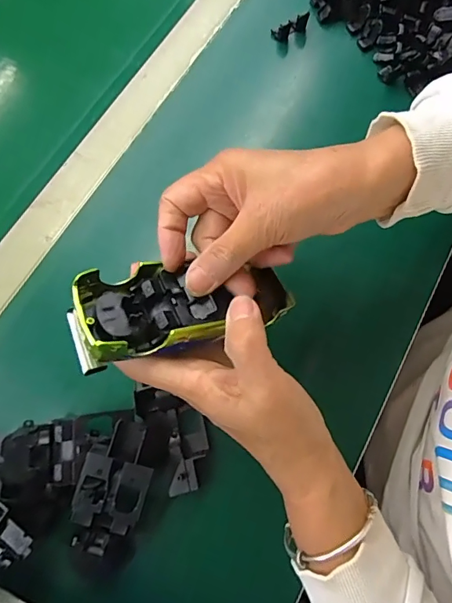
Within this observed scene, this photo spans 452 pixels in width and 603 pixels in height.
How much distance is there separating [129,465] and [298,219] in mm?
197

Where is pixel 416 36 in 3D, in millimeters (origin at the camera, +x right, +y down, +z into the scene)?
(188, -260, 377)

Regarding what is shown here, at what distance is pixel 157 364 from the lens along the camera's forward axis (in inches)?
9.89

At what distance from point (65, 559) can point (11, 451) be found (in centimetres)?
8.1

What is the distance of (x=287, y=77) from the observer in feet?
1.324

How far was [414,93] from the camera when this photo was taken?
1.241ft

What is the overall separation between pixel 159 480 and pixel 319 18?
452mm

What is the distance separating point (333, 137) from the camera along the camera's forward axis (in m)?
0.394

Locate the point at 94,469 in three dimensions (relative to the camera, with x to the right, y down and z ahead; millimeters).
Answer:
(-81, 105, 302)

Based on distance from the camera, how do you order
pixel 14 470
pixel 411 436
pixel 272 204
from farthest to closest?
1. pixel 411 436
2. pixel 14 470
3. pixel 272 204

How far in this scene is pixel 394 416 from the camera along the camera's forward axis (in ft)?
1.254

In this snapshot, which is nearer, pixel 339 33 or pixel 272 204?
pixel 272 204

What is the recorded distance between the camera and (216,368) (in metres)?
0.249

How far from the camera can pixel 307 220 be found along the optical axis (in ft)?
0.770

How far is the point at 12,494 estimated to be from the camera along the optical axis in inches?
12.51

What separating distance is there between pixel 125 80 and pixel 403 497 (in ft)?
1.512

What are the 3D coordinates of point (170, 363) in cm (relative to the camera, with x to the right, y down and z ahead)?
(-2.8, 3.2, 25.0)

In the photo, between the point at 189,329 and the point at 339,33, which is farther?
the point at 339,33

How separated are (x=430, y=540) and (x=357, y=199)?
0.821ft

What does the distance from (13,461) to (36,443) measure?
0.016m

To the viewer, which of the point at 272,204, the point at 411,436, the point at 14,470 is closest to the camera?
the point at 272,204

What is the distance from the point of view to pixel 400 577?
0.856ft

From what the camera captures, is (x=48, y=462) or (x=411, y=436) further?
(x=411, y=436)
